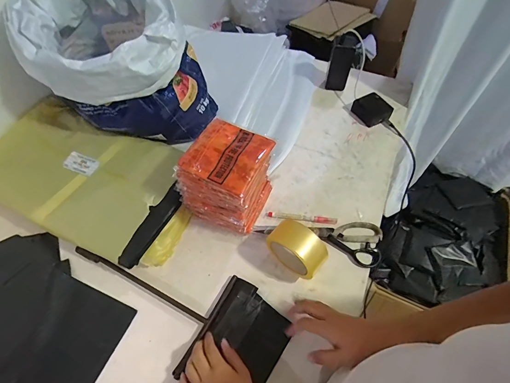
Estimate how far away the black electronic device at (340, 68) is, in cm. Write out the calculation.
Opposite edges: (345, 46), (334, 91)
Physical size ≈ 12.0 cm
Apparent size = √((345 − 334)² + (91 − 46)²) = 46 px
Focal length ≈ 300 px
Distance = focal length × physical size / apparent size = 300 × 12.0 / 46 = 78.3 cm
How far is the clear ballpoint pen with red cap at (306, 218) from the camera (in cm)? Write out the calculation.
Opposite edges: (266, 213), (337, 222)
Physical size ≈ 14.6 cm
Apparent size = √((337 − 266)² + (222 − 213)²) = 72 px
Distance = focal length × physical size / apparent size = 300 × 14.6 / 72 = 60.8 cm
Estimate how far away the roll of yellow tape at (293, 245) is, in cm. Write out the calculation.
Opposite edges: (273, 229), (320, 267)
Physical size ≈ 10.6 cm
Apparent size = √((320 − 273)² + (267 − 229)²) = 60 px
Distance = focal length × physical size / apparent size = 300 × 10.6 / 60 = 53.0 cm
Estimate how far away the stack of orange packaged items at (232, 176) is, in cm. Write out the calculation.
Opposite edges: (243, 128), (207, 221)
Physical size ≈ 18.9 cm
Apparent size = √((243 − 207)² + (221 − 128)²) = 100 px
Distance = focal length × physical size / apparent size = 300 × 18.9 / 100 = 56.7 cm
